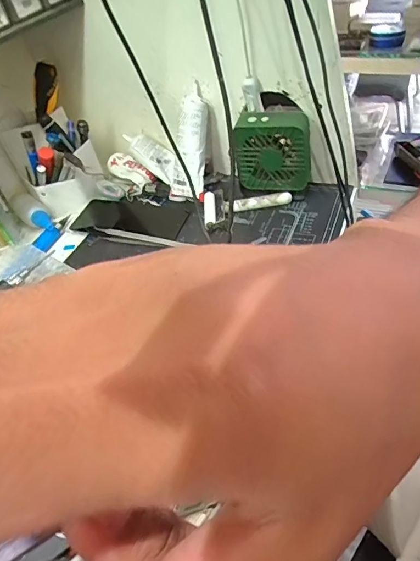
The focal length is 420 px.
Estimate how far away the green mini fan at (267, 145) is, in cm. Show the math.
Edge pixels: (275, 108), (275, 192)
Real size: about 11.4 cm
Size in pixels = 192 - 108 = 84 px
Distance from the camera = focal length * real size / size in pixels = 420 * 11.4 / 84 = 57.0 cm
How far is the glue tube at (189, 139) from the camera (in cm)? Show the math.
Edge pixels: (197, 81), (185, 198)
Real size: about 16.3 cm
Size in pixels = sqrt((197 - 185)^2 + (198 - 81)^2) = 118 px
Distance from the camera = focal length * real size / size in pixels = 420 * 16.3 / 118 = 58.0 cm
